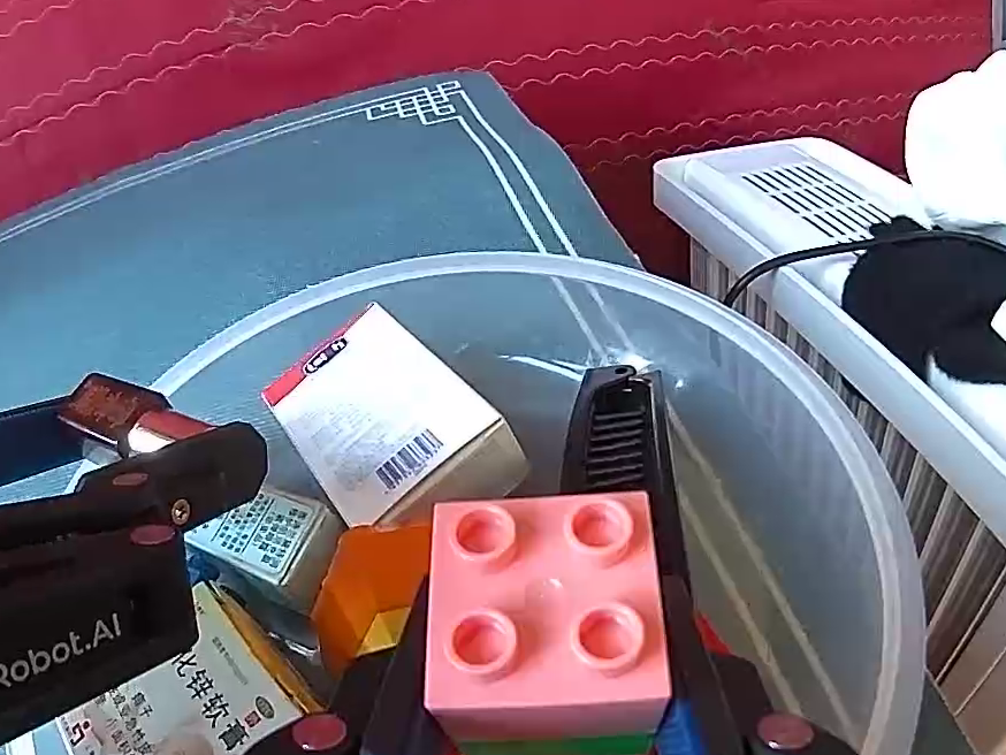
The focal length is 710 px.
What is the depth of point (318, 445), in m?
0.186
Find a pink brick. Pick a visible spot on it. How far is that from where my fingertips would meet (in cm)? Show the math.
Where the fingertips would meet: at (553, 613), depth ~ 12.9 cm
Pink brick: at (551, 610), depth ~ 9.1 cm
Forward = object depth - fingertip depth = 9.1 - 12.9 = -3.8 cm
Right of the fingertips ~ -0.1 cm
Down from the fingertips ~ -1.1 cm
Straight-line distance = sqrt(forward**2 + right**2 + down**2) = sqrt((-3.8)**2 + (-0.1)**2 + (-1.1)**2) = 4.0 cm
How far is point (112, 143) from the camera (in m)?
0.524
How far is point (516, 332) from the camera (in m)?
0.228
